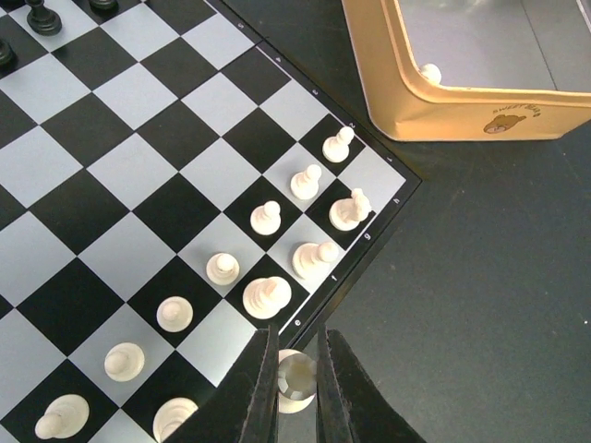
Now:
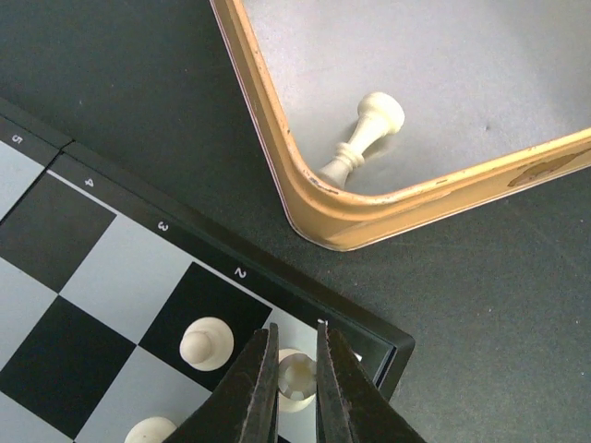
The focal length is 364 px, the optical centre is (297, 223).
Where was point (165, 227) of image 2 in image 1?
[316, 93]
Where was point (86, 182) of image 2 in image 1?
[276, 58]
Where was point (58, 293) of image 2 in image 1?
[258, 106]
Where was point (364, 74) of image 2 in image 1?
[418, 59]
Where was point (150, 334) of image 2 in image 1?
[304, 138]
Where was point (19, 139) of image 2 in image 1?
[242, 26]
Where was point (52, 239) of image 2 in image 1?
[256, 79]
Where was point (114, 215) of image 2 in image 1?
[290, 79]
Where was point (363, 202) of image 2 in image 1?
[437, 86]
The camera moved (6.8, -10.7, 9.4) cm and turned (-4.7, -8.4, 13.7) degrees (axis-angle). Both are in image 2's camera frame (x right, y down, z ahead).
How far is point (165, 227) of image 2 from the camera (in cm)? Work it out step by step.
Match in image 1: (316, 93)
Lens distortion: small
Corrected for the turn = (316, 93) rotated by (4.7, 8.4, -13.7) degrees = (335, 49)
Shift in y = 49 − 227 = -178 px
Pixels from centre = 49 − 223 = -174 px
Depth = (focal length × move down − pixels from centre × move ahead) ÷ shift = (364 × (-10.7) − (-174) × 9.4) ÷ (-178) = (-3894.8 − (-1635.6)) ÷ (-178) = -2259.2 ÷ (-178) = 12.7 cm
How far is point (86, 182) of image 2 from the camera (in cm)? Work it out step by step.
Match in image 1: (276, 58)
Lens distortion: small
Corrected for the turn = (276, 58) rotated by (4.7, 8.4, -13.7) degrees = (286, 26)
Shift in x = 286 − 86 = 200 px
Pixels from centre = 286 − 297 = -11 px
Depth = (focal length × move right − pixels from centre × move ahead) ÷ shift = (364 × 6.8 − (-11) × 9.4) ÷ 200 = (2475.2 − (-103.4)) ÷ 200 = 2578.6 ÷ 200 = 12.9 cm
